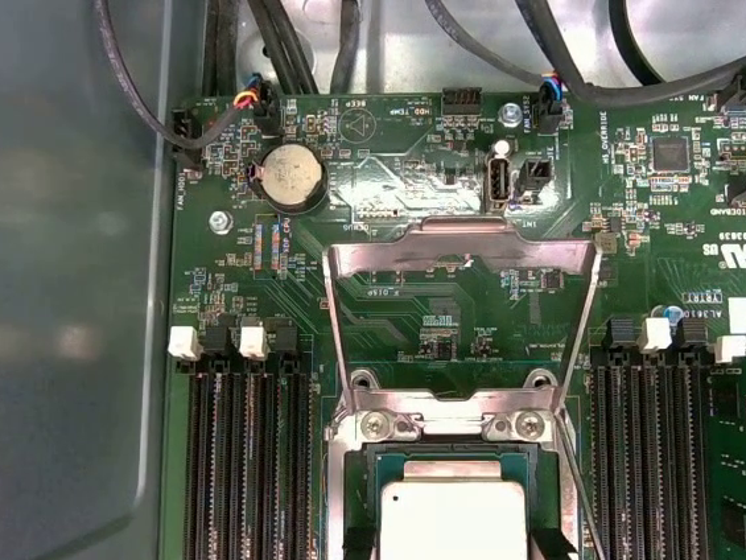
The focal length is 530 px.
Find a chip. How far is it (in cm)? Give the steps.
Pixel: (671, 155)
Endpoints: (652, 154), (688, 154)
Size in the image = 688 - 652 = 36 px
Physical size ≈ 1.1 cm
Depth = focal length * physical size / size in the image = 530 * 1.1 / 36 = 16.2 cm
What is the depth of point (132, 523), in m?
0.150
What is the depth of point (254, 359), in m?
0.152
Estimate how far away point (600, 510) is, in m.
0.157
